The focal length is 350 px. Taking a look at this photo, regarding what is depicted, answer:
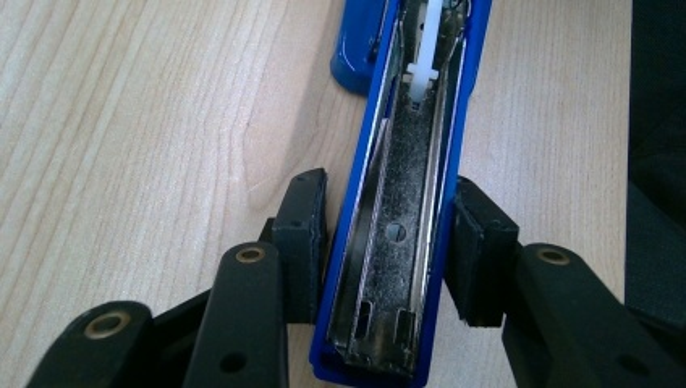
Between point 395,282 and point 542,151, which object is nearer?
point 395,282

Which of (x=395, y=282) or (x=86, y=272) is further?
(x=86, y=272)

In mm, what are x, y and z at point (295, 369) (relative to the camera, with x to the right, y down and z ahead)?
(-13, 46, 93)

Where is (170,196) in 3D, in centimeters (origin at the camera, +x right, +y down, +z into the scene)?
(-5.3, 0.1, 10.8)

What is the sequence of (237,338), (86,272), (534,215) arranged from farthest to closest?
(534,215)
(86,272)
(237,338)

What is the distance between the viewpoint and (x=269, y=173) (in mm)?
113

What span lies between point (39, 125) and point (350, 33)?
0.326ft

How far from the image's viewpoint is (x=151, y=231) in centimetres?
10.5

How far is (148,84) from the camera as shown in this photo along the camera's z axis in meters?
0.114

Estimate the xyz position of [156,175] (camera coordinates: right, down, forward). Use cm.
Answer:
(-5.8, -0.6, 10.9)

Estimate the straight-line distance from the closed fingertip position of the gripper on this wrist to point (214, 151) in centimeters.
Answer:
5.4

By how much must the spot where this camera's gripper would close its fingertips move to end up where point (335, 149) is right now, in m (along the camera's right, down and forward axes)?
(-0.012, -0.017, 0.006)

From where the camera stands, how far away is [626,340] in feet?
0.162

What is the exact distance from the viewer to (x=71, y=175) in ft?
0.347

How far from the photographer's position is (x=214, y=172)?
111mm

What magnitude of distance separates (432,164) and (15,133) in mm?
124

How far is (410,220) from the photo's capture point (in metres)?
0.080

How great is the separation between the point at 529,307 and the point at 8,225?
13.6cm

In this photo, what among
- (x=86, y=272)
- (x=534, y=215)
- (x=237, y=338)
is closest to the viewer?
(x=237, y=338)

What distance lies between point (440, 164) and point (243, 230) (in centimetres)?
6.3

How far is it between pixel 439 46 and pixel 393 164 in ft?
0.099

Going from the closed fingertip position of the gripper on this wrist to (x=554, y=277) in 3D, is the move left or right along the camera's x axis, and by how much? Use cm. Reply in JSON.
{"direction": "right", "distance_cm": 2.8}

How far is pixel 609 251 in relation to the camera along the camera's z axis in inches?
4.80

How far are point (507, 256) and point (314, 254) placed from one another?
0.039 meters

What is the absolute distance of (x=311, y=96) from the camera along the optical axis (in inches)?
4.73

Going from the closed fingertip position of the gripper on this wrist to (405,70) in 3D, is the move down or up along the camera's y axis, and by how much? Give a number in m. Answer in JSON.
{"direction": "up", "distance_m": 0.031}

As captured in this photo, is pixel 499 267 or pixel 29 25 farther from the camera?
pixel 29 25
